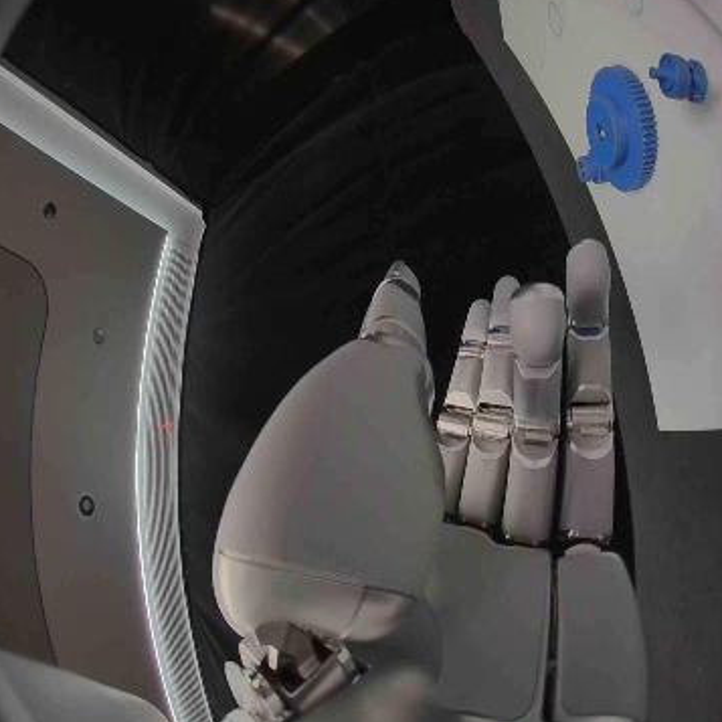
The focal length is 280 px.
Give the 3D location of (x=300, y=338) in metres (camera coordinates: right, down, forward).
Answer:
(-0.141, -0.041, 0.638)

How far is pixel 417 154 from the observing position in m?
0.53

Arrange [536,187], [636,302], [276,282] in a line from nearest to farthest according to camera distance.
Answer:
[636,302], [536,187], [276,282]

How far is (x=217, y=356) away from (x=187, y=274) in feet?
1.60

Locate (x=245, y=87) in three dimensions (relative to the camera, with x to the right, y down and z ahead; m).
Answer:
(-0.415, -0.722, 0.723)

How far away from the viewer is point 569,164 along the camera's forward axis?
189mm

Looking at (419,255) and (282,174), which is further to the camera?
(282,174)

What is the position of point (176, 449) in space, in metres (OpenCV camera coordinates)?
(-0.863, 0.322, 1.122)

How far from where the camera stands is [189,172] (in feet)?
3.17

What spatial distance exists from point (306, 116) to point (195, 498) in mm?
1209

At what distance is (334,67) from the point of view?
2.471ft

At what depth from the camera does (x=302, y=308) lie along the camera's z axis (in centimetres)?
64.5

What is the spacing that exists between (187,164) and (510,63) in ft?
3.92

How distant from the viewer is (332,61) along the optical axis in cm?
77.0

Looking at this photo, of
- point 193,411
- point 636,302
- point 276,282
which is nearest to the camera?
point 636,302

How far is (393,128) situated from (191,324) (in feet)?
3.54

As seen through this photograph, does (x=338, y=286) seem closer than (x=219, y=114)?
Yes

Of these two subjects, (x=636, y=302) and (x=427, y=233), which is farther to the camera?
(x=427, y=233)

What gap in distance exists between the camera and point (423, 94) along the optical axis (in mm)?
551

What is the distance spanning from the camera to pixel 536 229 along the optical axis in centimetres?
43.1

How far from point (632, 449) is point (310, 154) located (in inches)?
34.82

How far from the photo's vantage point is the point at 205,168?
3.206ft

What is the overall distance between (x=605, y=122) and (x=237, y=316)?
0.93 metres
